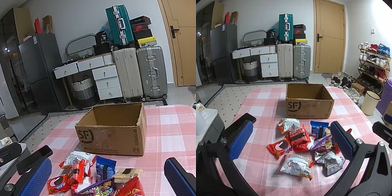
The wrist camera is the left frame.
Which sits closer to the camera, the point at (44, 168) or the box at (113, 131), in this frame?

point at (44, 168)

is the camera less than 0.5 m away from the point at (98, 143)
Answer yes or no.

Yes.

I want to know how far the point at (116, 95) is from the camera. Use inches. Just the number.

78.9

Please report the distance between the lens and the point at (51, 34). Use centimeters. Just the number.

228.7

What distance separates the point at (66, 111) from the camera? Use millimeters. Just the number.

2277

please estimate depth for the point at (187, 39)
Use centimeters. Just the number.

177.7

